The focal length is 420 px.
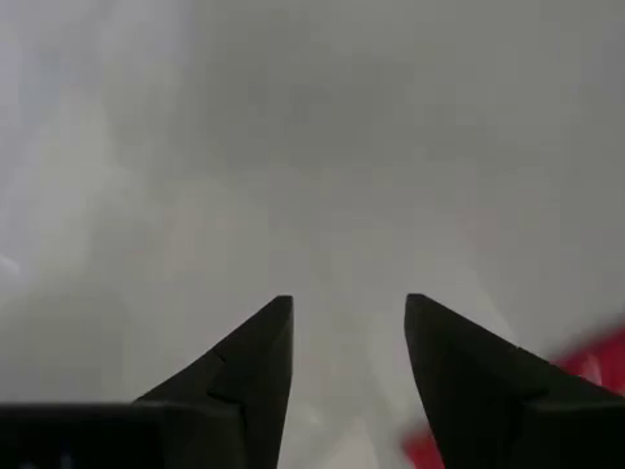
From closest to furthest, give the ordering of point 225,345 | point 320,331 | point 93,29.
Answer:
point 225,345 → point 93,29 → point 320,331

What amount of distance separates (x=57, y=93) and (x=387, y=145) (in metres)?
0.11

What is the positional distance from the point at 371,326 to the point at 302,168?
78 millimetres

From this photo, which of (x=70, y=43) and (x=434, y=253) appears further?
(x=434, y=253)

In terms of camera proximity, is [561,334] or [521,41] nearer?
[521,41]

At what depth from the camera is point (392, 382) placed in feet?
0.66

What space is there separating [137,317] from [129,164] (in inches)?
2.35

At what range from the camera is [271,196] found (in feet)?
0.51

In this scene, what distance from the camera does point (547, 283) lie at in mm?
196

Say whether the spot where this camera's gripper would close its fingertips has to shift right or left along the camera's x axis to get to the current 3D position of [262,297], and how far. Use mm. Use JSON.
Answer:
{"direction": "left", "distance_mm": 30}

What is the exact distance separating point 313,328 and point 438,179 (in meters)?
0.08

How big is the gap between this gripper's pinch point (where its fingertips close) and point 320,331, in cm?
7.6

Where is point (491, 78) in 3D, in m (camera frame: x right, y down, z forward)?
(0.065, -0.057, 0.153)

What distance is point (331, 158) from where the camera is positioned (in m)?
0.15

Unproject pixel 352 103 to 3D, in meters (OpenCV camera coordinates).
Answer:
(0.014, -0.046, 0.147)

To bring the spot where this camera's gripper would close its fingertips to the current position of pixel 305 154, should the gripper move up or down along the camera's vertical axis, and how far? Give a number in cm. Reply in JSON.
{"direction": "up", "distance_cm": 4.9}

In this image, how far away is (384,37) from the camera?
14.1 cm

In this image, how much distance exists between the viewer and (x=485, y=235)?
0.18 meters

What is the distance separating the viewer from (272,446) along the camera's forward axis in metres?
0.08

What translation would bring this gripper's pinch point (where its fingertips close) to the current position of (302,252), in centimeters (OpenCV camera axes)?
(-1.4, -1.3, 5.6)

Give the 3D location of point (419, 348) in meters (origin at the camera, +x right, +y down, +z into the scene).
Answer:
(0.024, 0.025, 0.093)

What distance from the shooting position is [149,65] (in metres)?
0.13

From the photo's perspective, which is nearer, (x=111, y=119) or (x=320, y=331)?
(x=111, y=119)

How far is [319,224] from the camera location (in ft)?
0.53

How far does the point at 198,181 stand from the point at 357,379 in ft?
0.38

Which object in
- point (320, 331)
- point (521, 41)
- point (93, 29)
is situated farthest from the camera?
point (320, 331)

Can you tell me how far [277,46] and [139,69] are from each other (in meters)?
0.04
